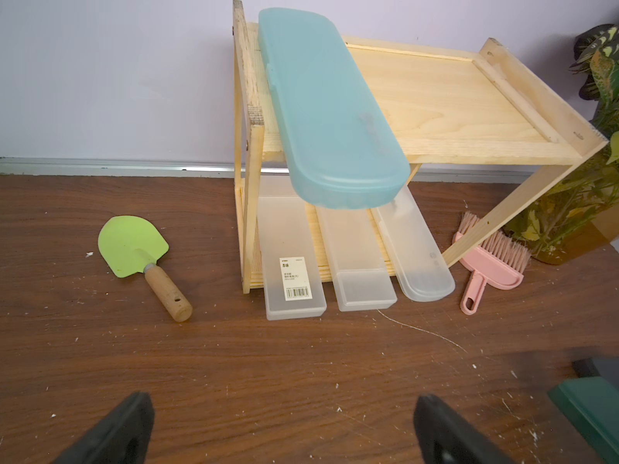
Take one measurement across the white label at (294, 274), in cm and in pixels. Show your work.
Physical span ≈ 5.1 cm
Edges: (292, 257), (299, 299)
Span in the image = √((299 - 292)² + (299 - 257)²) = 43 px
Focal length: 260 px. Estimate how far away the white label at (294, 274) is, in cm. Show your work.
Distance from the camera = focal length × physical span / span in the image = 260 × 5.1 / 43 = 30.8 cm
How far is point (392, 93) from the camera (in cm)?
23.2
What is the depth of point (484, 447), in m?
0.067
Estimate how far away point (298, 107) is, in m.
0.170
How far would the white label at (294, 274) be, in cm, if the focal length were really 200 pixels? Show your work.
Distance from the camera = focal length × physical span / span in the image = 200 × 5.1 / 43 = 23.7 cm
